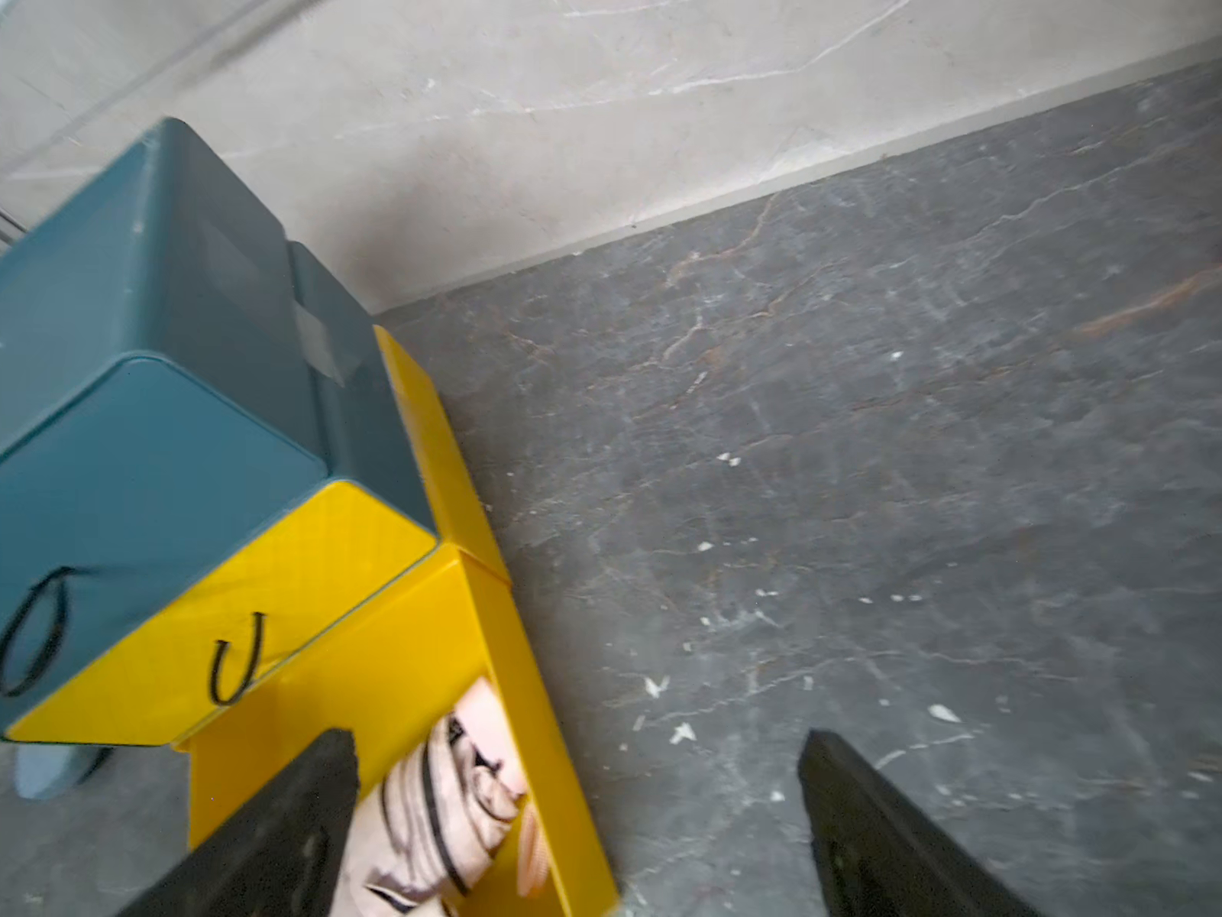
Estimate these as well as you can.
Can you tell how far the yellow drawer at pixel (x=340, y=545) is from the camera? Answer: 23.0 centimeters
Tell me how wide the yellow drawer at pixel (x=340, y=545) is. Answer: 4.9 centimeters
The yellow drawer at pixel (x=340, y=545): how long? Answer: 18.1 centimeters
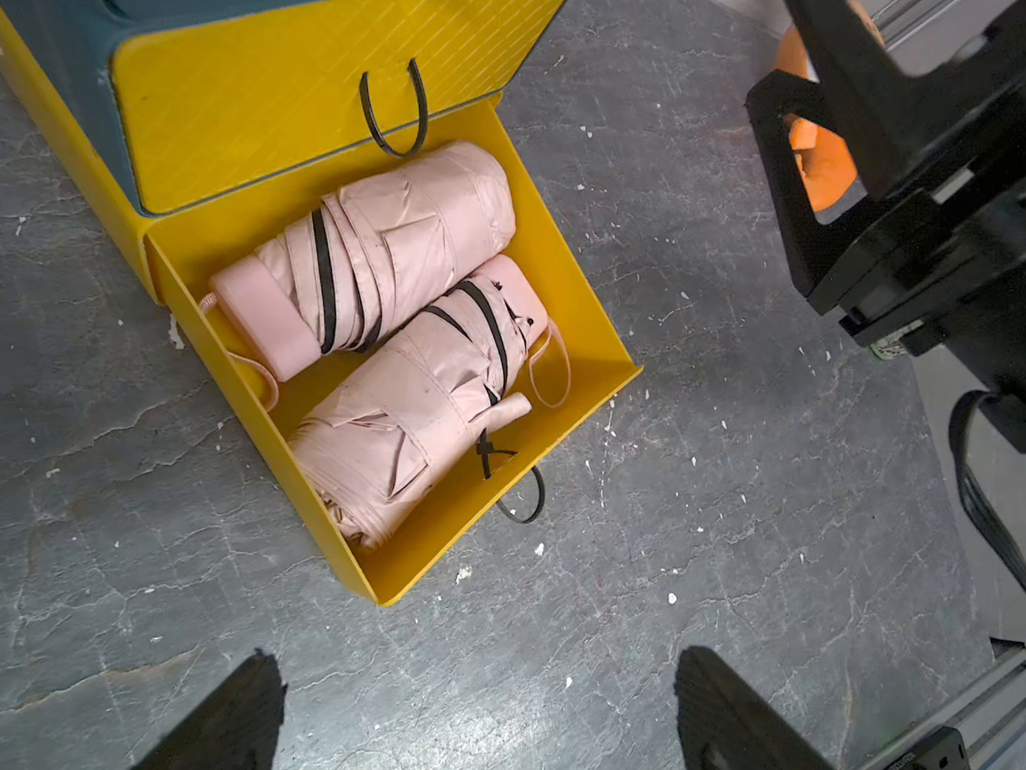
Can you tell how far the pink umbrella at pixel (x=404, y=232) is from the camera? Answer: 24.9 centimeters
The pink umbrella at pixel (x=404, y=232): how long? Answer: 15.7 centimeters
